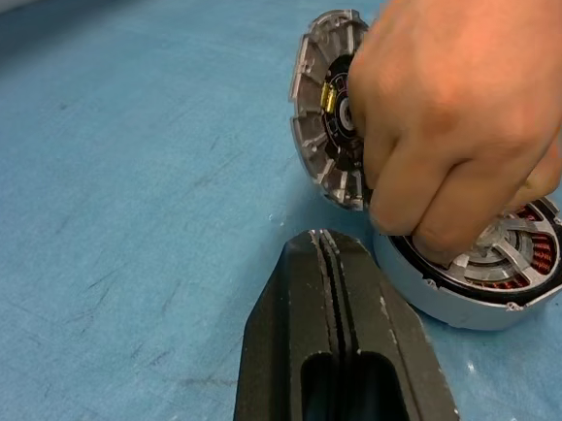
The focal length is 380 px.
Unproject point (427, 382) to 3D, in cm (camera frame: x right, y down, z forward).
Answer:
(2.2, 2.7, 5.8)

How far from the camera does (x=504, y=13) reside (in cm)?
11.0

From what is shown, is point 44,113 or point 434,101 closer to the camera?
point 434,101

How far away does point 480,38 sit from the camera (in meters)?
0.110

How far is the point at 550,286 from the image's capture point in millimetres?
165

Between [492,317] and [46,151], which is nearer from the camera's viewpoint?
[492,317]

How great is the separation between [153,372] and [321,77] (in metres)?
0.160

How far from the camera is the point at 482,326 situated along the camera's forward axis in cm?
18.0

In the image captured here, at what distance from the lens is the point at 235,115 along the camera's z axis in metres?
0.320

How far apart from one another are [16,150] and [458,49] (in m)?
0.312

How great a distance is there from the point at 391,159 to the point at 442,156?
0.018 metres

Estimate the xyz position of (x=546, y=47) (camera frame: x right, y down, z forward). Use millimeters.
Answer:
(78, -48, 109)

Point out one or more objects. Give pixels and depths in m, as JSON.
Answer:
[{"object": "lid", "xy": [317, 140], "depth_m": 0.160}, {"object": "spoked rotor", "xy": [521, 255], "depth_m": 0.174}]

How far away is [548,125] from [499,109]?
0.018 meters

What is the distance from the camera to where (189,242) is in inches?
9.30

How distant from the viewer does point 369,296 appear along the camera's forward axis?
70 millimetres

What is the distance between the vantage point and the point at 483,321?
0.175 metres

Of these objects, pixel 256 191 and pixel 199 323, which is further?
pixel 256 191
